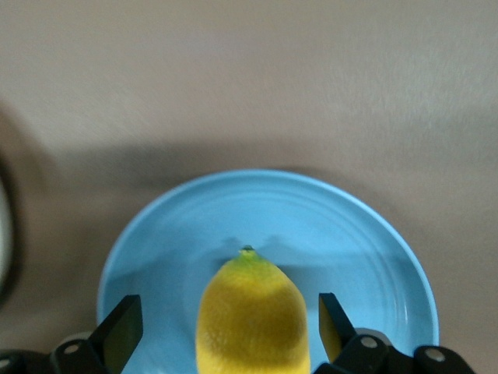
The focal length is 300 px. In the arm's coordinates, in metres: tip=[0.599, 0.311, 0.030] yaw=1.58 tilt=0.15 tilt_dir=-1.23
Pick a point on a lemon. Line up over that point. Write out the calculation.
Lemon: pixel (251, 331)
Spot straight below the gripper: (231, 297)
Gap right in the picture ≈ 0.015 m
Gap up in the picture ≈ -0.002 m
Picture right, in the arm's axes = (cos(yaw), sin(yaw)) = (cos(1.58), sin(1.58)) = (-0.009, 1.000)
Picture up, in the arm's axes = (-sin(yaw), cos(yaw)) = (-1.000, -0.009)
Move = gap right · picture right + gap up · picture up = 0.015 · (-0.009, 1.000) + (-0.002) · (-1.000, -0.009) = (0.002, 0.015) m
Goal = tip + move = (0.599, 0.311) + (0.002, 0.015) = (0.601, 0.326) m
Distance to move = √(0.002² + 0.015²) = 0.015 m
Already lined up (within 0.02 m)? 0.015 < 0.02, so yes
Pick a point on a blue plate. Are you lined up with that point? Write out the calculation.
Blue plate: pixel (327, 241)
Spot straight below the gripper: (231, 297)
Gap right in the picture ≈ 0.054 m
Gap up in the picture ≈ 0.024 m
Picture right, in the arm's axes = (cos(yaw), sin(yaw)) = (cos(1.58), sin(1.58)) = (-0.009, 1.000)
Picture up, in the arm's axes = (-sin(yaw), cos(yaw)) = (-1.000, -0.009)
Move = gap right · picture right + gap up · picture up = 0.054 · (-0.009, 1.000) + 0.024 · (-1.000, -0.009) = (-0.024, 0.054) m
Goal = tip + move = (0.599, 0.311) + (-0.024, 0.054) = (0.575, 0.365) m
Distance to move = √((-0.024)² + 0.054²) = 0.059 m
Lined up (within 0.02 m)? 0.059 ≥ 0.02, so no
